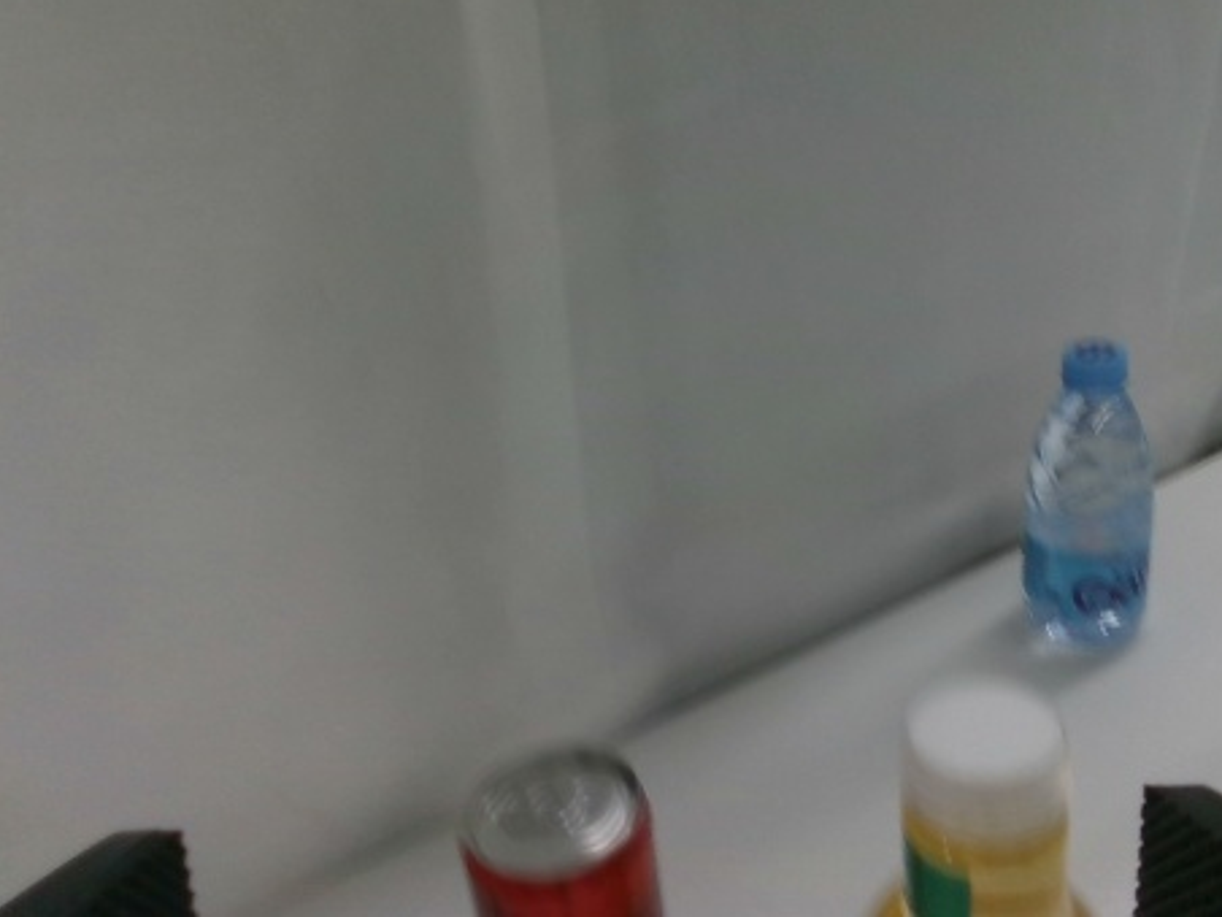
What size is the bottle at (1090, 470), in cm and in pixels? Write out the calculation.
Actual size ≈ 14.8 cm
Edges: (1082, 645), (1096, 340)
Size in the image = √((1096 - 1082)² + (645 - 340)²) = 305 px
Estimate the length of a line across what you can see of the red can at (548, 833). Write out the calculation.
Actual size ≈ 6.0 cm
Edges: (460, 833), (650, 833)
Size in the image = 650 - 460 = 190 px
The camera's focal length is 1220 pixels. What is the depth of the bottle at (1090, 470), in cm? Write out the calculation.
Distance from the camera = focal length × actual size / size in the image = 1220 × 14.8 / 305 = 59.2 cm
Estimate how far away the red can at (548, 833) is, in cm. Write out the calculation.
Distance from the camera = focal length × actual size / size in the image = 1220 × 6.0 / 190 = 38.5 cm
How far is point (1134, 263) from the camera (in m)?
0.705
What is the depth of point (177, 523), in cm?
43.6
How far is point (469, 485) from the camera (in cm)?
49.5
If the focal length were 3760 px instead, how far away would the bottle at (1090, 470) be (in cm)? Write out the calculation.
Distance from the camera = focal length × actual size / size in the image = 3760 × 14.8 / 305 = 182.5 cm
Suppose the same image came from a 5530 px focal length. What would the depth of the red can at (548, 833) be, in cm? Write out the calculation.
Distance from the camera = focal length × actual size / size in the image = 5530 × 6.0 / 190 = 174.6 cm
